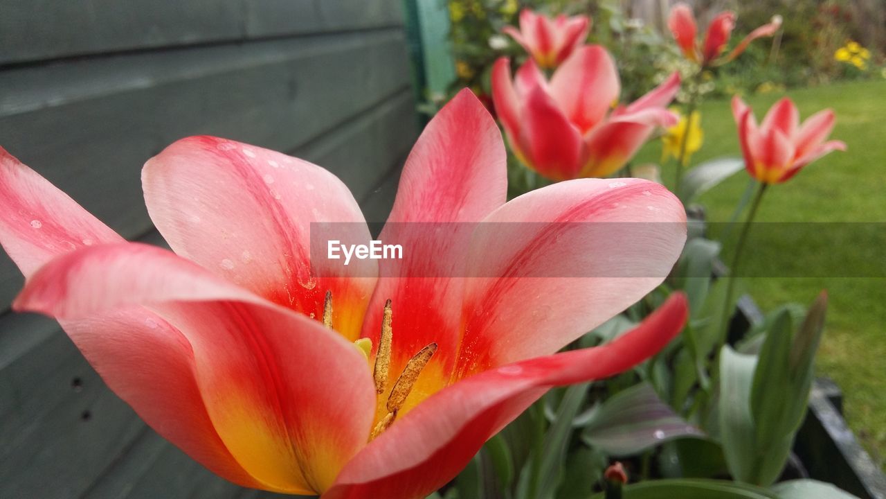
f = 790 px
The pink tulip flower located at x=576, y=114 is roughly 90 mm across.
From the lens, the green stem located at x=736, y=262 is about 524 mm away.
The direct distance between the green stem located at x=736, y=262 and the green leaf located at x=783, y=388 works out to 145 mm.
